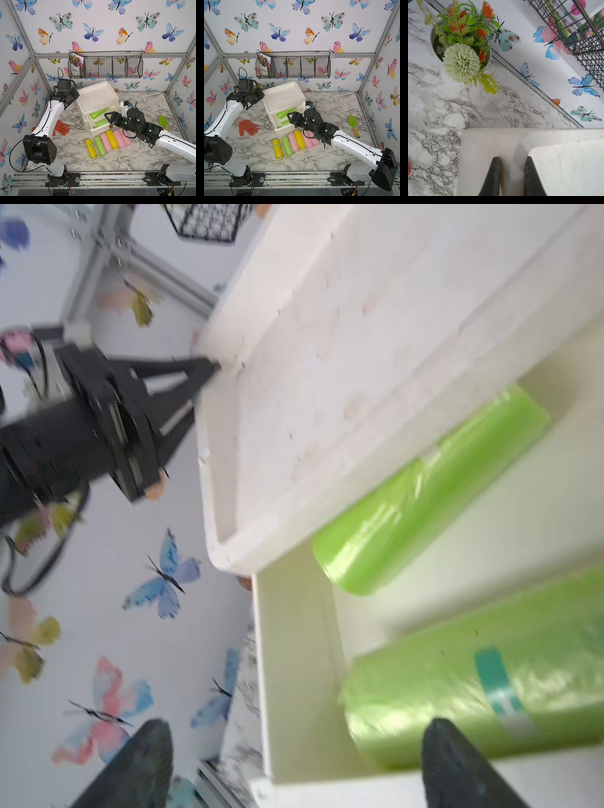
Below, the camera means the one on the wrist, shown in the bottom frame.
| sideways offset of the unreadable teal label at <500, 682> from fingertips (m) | 0.07 right |
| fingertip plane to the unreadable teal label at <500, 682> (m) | 0.04 |
